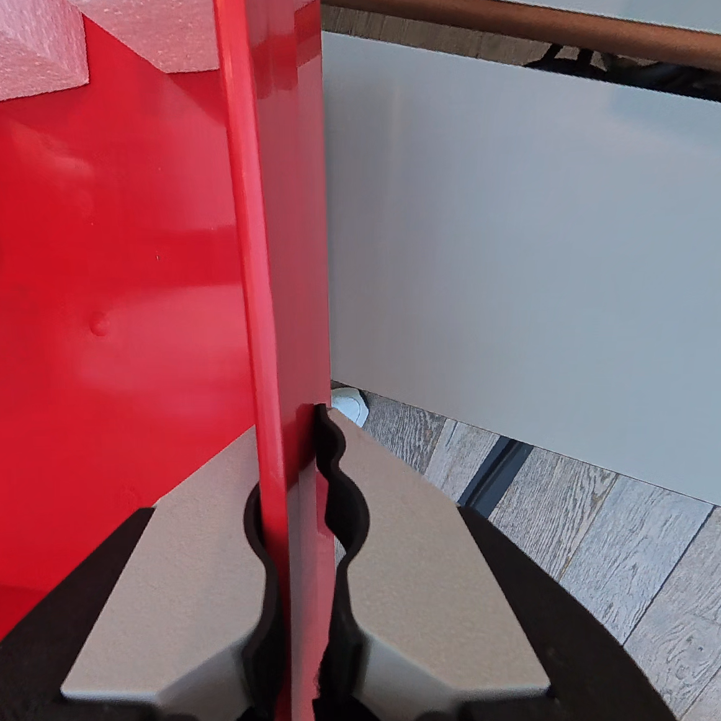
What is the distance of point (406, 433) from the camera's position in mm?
1038

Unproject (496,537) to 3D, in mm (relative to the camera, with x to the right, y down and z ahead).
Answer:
(24, 32, 86)

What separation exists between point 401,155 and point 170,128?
0.12 metres

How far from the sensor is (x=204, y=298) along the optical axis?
7.35 inches

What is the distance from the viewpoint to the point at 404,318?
0.28 metres

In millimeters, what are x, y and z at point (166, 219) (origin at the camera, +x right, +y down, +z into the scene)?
(-71, -48, 187)

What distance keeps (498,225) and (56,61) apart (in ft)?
0.62

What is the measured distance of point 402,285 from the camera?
0.28 m

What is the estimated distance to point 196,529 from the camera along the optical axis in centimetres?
8.4

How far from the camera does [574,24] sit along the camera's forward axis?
9.81 inches

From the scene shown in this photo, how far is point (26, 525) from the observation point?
0.22 m

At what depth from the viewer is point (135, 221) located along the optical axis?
18.9cm

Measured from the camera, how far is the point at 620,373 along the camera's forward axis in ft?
0.85

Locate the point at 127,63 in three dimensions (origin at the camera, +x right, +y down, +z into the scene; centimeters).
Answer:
(-8.1, -9.8, 18.6)
